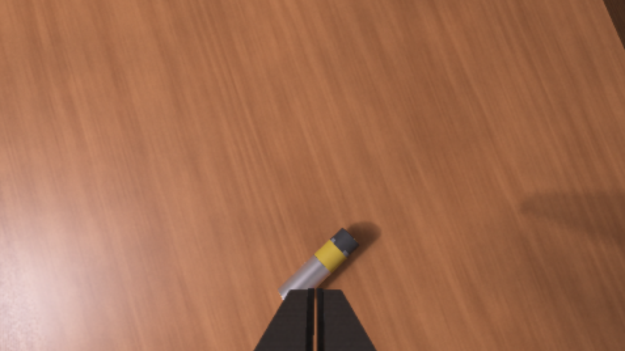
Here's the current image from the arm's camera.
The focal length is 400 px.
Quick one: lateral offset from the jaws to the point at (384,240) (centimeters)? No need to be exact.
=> It comes to 4cm to the right.
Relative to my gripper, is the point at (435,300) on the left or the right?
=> Right, I think.
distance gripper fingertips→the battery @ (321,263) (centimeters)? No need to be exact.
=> The fingertips are 8cm from the battery @ (321,263).
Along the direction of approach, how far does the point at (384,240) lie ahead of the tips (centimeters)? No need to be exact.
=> About 9cm.
